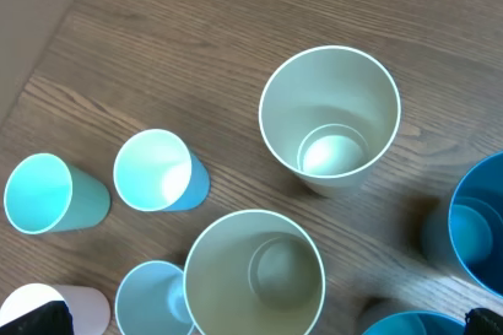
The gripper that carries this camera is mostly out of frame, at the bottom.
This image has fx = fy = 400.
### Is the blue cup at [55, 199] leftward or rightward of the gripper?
left

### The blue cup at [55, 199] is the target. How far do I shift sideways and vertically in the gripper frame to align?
24.2 centimeters left, 14.1 centimeters down

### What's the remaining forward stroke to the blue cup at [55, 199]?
roughly 31.8 centimeters

